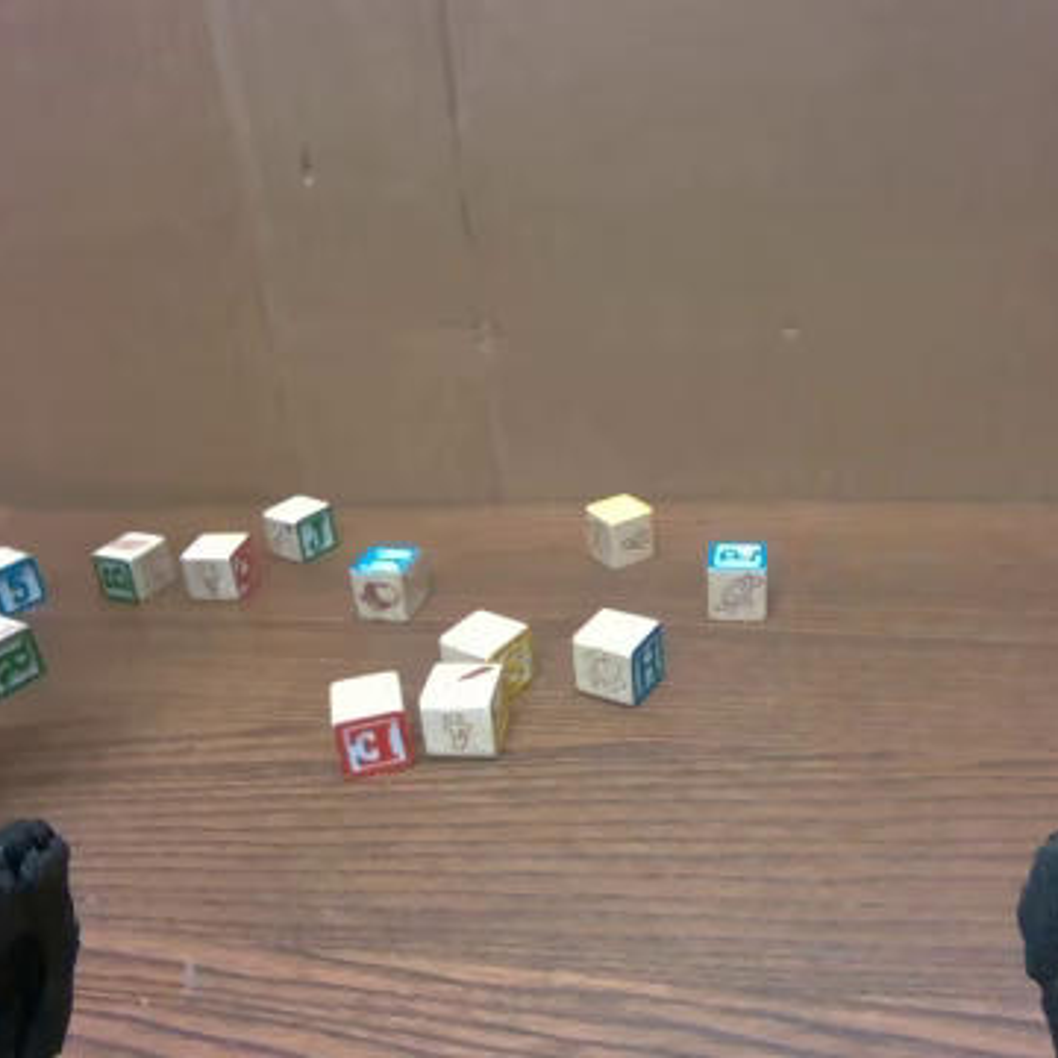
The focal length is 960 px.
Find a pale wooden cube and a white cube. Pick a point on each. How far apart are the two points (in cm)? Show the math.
Pale wooden cube: pixel (621, 636), depth ≈ 43.3 cm
White cube: pixel (465, 706), depth ≈ 39.5 cm
Gap across the image ≈ 7.1 cm
Depth gap = 43.3 − 39.5 = 3.8 cm
Total distance = √(gap across the image² + depth gap²) = √(7.1² + 3.8²) = 8.1 cm
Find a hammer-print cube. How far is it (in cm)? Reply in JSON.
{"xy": [1, 574], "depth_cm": 54.1}
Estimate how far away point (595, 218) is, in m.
0.554
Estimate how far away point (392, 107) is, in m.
0.545
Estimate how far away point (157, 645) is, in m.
0.515
